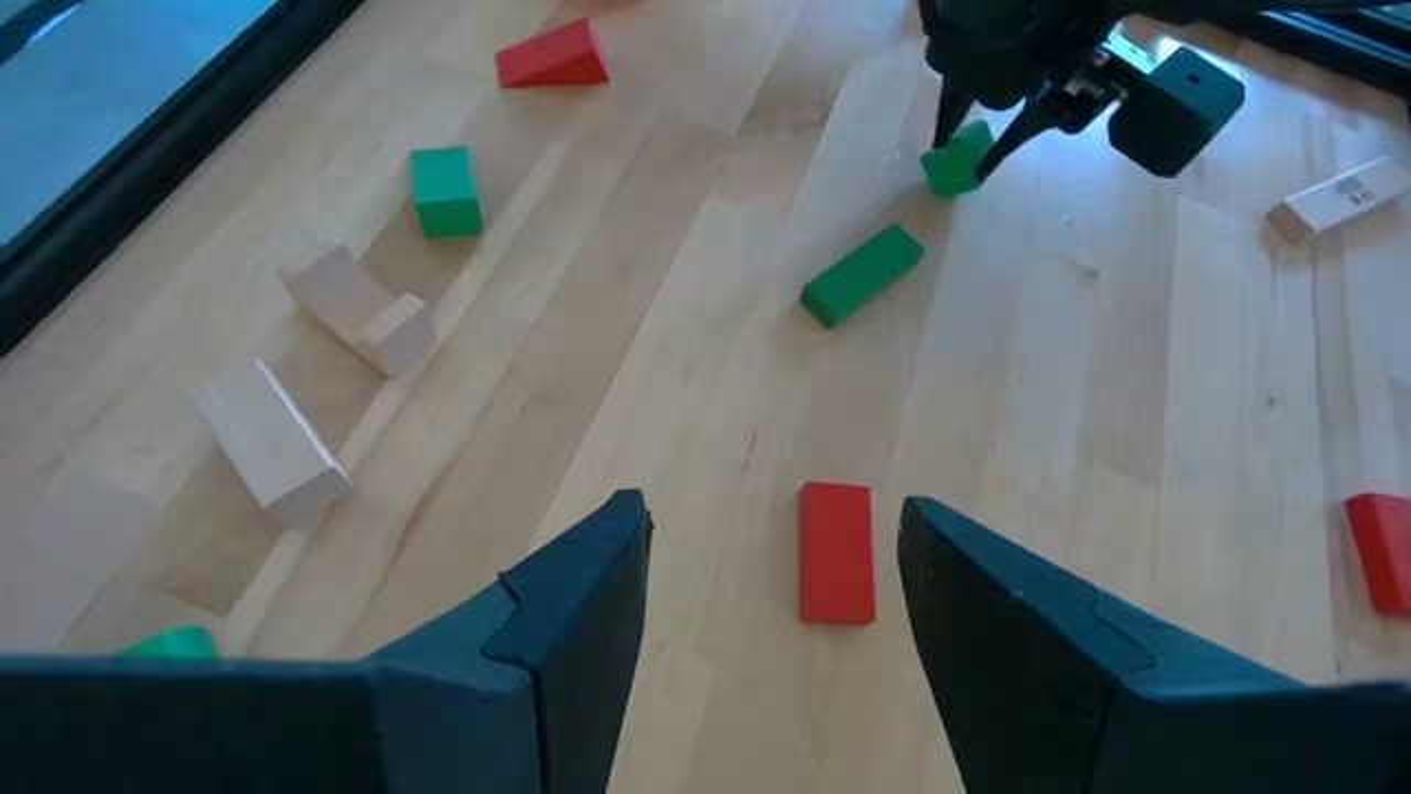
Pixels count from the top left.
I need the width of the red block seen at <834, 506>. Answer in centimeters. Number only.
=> 3.2
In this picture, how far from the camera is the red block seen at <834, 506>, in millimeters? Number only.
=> 329
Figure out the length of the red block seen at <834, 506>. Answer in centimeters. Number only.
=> 6.2
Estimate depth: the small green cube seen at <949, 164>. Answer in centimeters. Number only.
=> 42.4
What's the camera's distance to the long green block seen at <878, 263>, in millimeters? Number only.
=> 396
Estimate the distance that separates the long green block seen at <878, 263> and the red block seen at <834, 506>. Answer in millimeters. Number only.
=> 146
